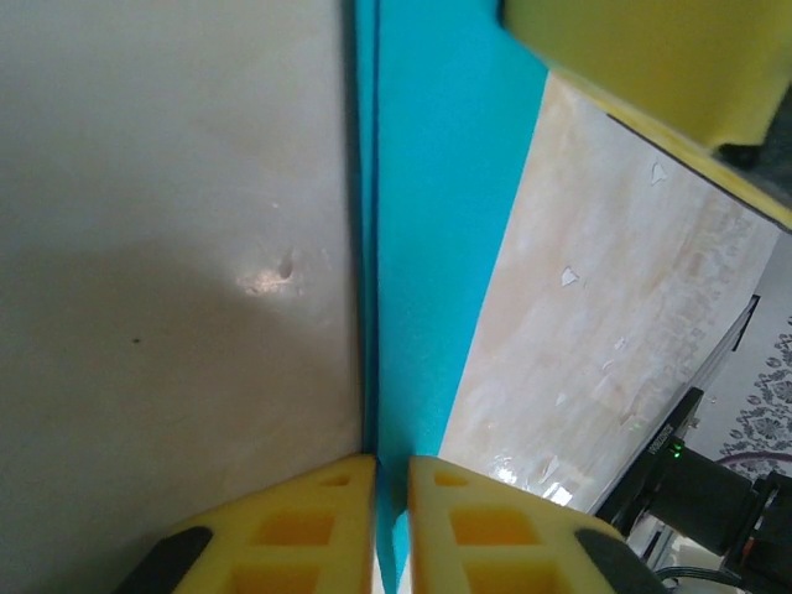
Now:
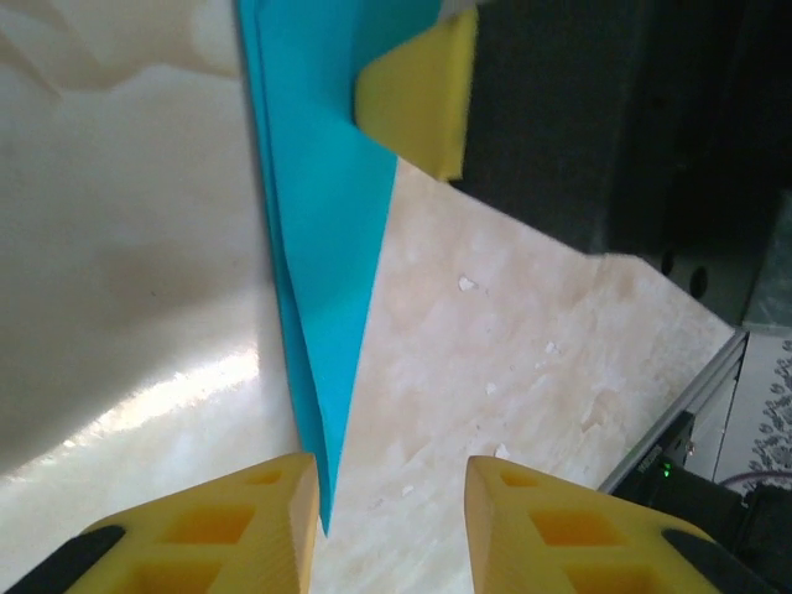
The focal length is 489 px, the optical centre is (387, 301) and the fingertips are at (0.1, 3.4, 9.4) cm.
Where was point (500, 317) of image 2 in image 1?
[588, 314]
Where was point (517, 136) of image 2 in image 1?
out of view
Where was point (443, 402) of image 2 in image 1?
[514, 426]
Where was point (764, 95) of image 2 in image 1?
out of view
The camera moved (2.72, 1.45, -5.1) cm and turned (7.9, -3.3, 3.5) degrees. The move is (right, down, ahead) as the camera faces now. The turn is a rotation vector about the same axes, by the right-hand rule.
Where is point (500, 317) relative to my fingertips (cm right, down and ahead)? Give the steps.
Match in image 1: (588, 314)
Lens distortion: small
Without the rotation = (588, 314) rotated by (-7.9, 3.3, -3.5) degrees = (627, 370)
Shift in x = 627 - 500 = 127 px
Pixels from centre = 627 - 387 = 240 px
Depth = (focal length · move right - pixels from centre · move ahead) / shift = (489 · 2.72 - 240 · (-5.1)) / 127 = (1330.08 - (-1224)) / 127 = 2554.08 / 127 = 20.1 cm
Right of the camera = (x - centre x) · depth / focal length = (500 - 387) · 20.1 / 489 = 4.6 cm
Down from the camera = (y - centre y) · depth / focal length = (317 - 301) · 20.1 / 489 = 0.7 cm
From the fingertips = (right, down, depth) - fingertips = (4.6, 0.7, 20.1) - (0.1, 3.4, 9.4) = (4.5, -2.7, 10.7) cm
Between the fingers? no
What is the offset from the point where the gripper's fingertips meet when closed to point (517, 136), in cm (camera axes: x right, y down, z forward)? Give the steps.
Match in image 1: out of view, so can't triangulate
Estimated depth ≈ 9.7 cm
Right of the camera = (x - centre x) · depth / focal length = (517 - 387) · 9.7 / 489 = 2.6 cm
Down from the camera = (y - centre y) · depth / focal length = (136 - 301) · 9.7 / 489 = -3.3 cm
From the fingertips = (right, down, depth) - fingertips = (2.6, -3.3, 9.7) - (0.1, 3.4, 9.4) = (2.5, -6.7, 0.3) cm
Between the fingers? no
